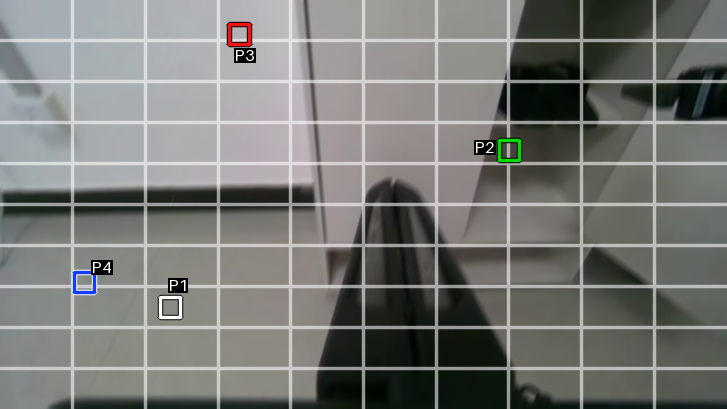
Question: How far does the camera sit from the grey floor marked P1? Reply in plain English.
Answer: That's 25.3 inches.

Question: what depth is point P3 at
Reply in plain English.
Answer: Approximately 24.0 inches.

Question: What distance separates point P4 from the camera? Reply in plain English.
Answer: 26.6 inches, roughly.

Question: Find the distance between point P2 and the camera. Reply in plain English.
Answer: That's 29.8 inches.

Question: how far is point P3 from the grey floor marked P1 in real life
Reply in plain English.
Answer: Looks like 18.9 inches.

